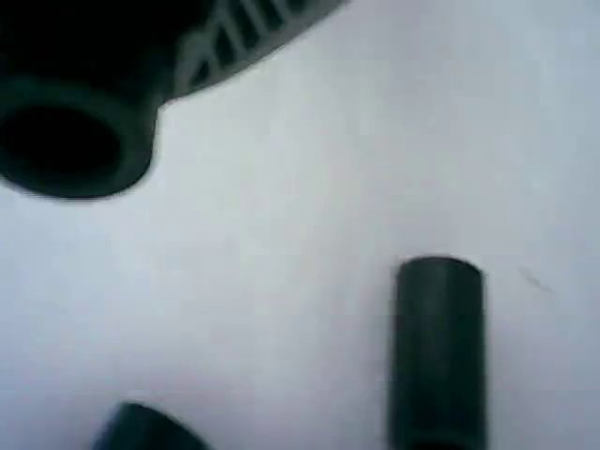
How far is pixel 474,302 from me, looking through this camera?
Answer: About 0.209 meters
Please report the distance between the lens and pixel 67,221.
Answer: About 0.211 meters
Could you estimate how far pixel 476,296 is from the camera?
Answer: About 0.210 meters
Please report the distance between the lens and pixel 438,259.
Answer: About 0.208 meters
